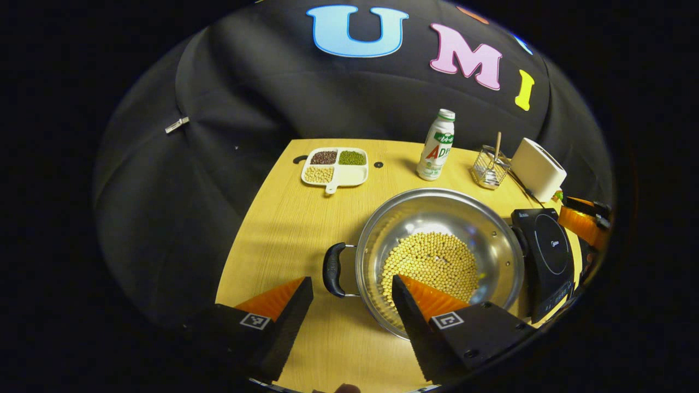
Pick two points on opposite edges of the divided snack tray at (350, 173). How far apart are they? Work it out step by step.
True size ≈ 15.9 cm
Edges: (302, 170), (368, 170)
Size in the image = 368 - 302 = 66 px
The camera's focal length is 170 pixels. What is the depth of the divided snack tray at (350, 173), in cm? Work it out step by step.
Depth = focal length · true size / size in the image = 170 · 15.9 / 66 = 41.0 cm
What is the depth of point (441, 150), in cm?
33.8
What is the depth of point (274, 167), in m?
0.439
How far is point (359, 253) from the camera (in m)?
0.198
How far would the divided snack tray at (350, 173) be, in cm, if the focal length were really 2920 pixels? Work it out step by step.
Depth = focal length · true size / size in the image = 2920 · 15.9 / 66 = 703.5 cm
